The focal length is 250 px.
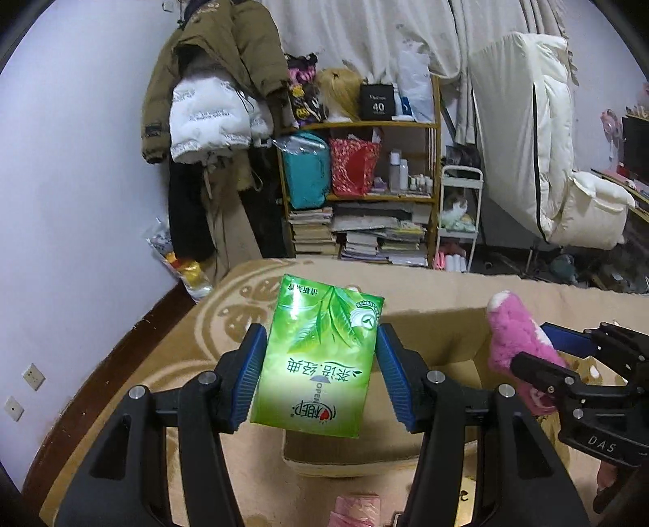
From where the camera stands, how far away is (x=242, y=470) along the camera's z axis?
0.199 meters

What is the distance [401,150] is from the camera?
1.078m

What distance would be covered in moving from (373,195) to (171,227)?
2.937 feet

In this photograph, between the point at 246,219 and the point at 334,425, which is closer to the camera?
the point at 334,425

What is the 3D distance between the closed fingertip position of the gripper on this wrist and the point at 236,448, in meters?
0.226

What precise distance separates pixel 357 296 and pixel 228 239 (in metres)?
1.100

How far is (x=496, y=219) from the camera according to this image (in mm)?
1162

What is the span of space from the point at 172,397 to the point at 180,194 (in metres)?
1.033

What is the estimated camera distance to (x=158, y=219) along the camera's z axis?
3.332 ft

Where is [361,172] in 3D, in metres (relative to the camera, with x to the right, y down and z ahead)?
(0.170, -0.390, 0.995)

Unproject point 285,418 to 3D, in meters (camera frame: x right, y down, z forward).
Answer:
(-0.015, 0.066, 0.092)

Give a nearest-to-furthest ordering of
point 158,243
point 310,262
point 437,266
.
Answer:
point 310,262, point 158,243, point 437,266

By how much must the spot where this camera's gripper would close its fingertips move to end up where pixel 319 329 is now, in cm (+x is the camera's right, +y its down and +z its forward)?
(0.0, -0.6, -2.2)

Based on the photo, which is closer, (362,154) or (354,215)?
(362,154)

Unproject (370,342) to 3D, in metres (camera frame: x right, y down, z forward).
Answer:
(0.023, 0.036, 0.109)

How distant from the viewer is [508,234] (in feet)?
3.872

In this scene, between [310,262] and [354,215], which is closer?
[310,262]

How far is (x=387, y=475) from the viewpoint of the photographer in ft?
0.620

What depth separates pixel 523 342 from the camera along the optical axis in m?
0.121

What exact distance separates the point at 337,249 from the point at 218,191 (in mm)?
607

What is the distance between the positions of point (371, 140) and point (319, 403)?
1.046 metres

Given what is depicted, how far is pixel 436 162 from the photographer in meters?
0.892

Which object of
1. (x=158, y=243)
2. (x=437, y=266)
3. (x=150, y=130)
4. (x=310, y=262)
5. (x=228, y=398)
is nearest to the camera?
(x=228, y=398)

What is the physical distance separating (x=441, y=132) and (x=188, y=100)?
3.754 feet

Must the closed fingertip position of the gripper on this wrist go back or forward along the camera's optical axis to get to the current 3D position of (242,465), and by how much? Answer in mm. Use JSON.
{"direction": "forward", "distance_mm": 74}

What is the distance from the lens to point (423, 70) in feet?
2.401

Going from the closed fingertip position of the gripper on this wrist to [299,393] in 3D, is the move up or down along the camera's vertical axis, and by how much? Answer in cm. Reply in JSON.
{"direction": "down", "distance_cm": 1.9}
